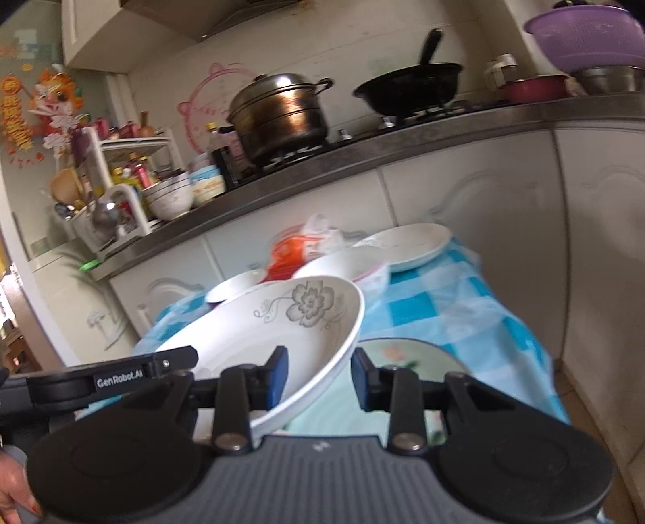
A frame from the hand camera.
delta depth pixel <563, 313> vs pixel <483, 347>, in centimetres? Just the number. 35.7
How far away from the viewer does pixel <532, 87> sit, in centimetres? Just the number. 49.1
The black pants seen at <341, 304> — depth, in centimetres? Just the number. No black pants in this image.
